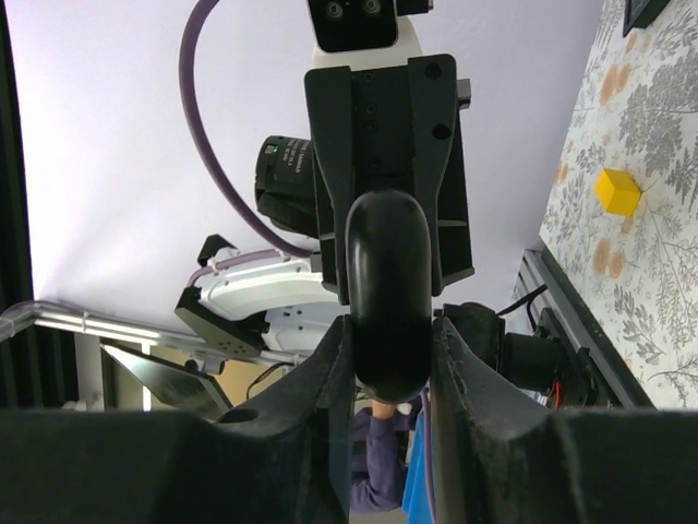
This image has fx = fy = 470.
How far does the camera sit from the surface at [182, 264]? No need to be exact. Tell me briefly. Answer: I'd estimate 0.94 m.
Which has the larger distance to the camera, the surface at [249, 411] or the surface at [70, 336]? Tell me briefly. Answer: The surface at [70, 336] is further.
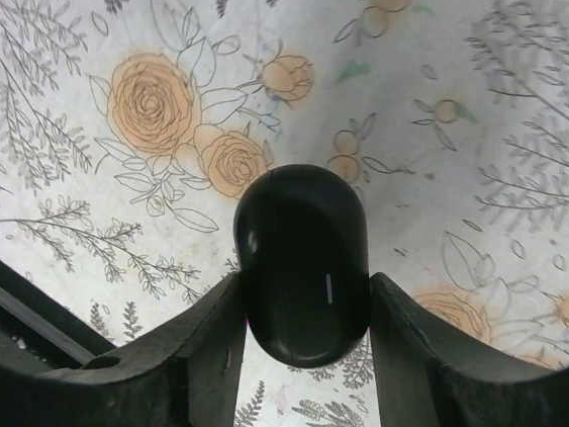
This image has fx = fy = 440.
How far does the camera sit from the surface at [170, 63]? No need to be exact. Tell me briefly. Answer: I'd estimate 0.17 m.
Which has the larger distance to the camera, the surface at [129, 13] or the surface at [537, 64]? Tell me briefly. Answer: The surface at [129, 13] is further.
